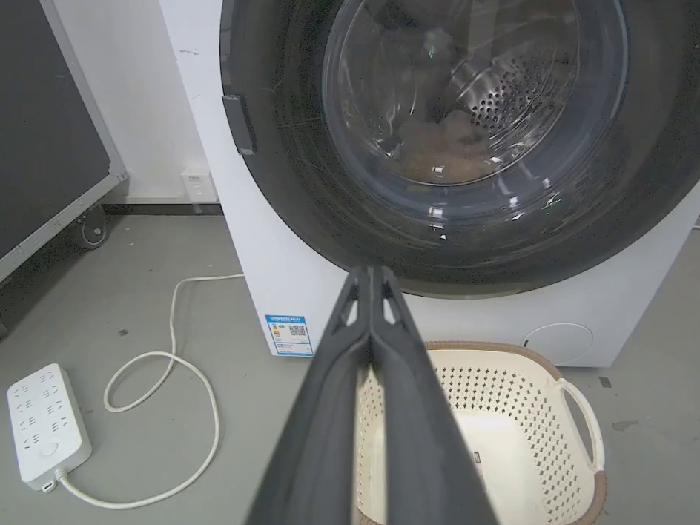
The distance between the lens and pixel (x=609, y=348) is 22.2in.
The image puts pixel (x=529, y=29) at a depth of 13.6in.
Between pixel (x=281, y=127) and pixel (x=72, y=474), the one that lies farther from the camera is pixel (x=72, y=474).
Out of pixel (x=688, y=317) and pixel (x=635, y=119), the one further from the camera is pixel (x=688, y=317).
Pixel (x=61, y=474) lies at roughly 23.1in from the camera.
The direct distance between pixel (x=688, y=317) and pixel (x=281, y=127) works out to 34.7in.
